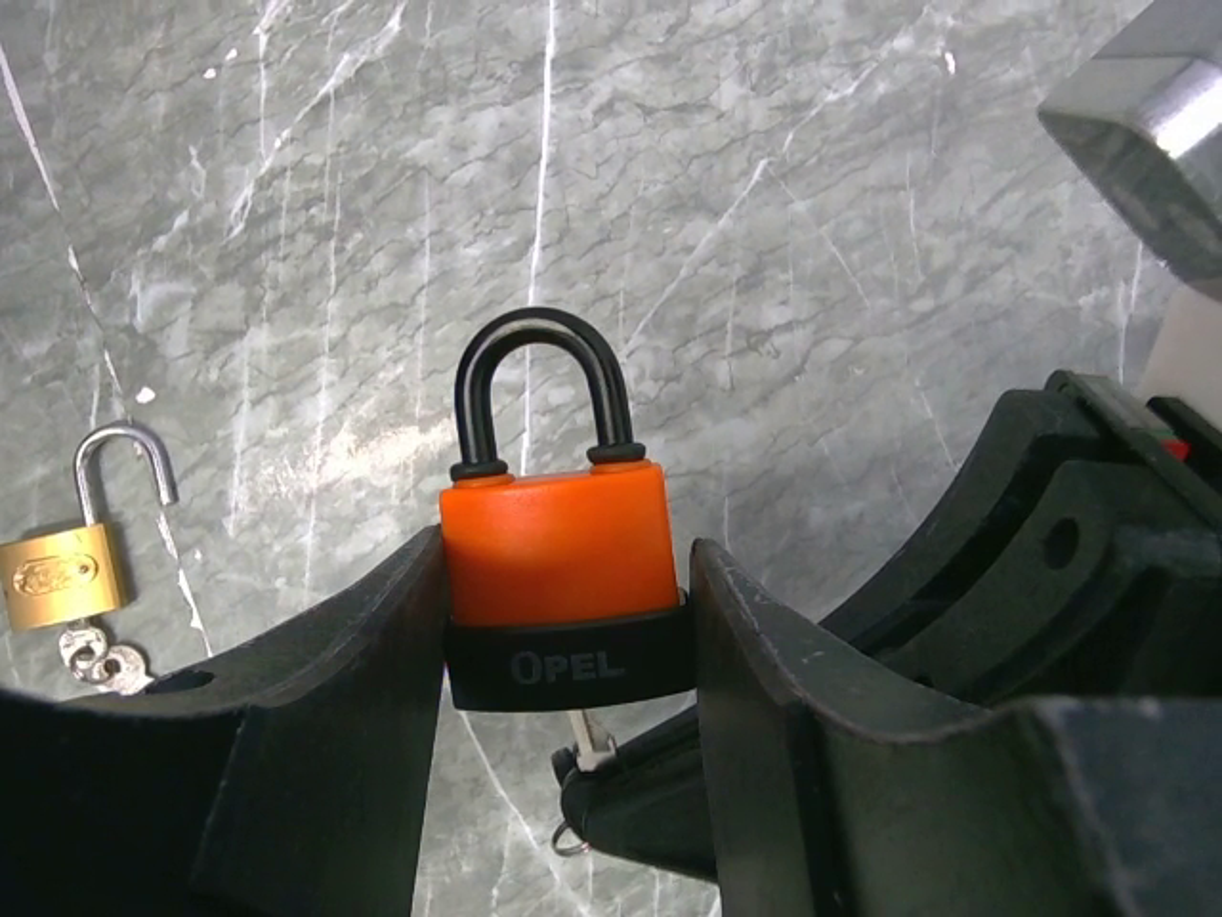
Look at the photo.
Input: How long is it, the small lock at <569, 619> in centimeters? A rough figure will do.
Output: 7 cm
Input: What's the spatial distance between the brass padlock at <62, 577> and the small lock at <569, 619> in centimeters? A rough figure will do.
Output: 22 cm
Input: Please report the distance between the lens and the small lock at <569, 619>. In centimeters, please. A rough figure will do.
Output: 13 cm
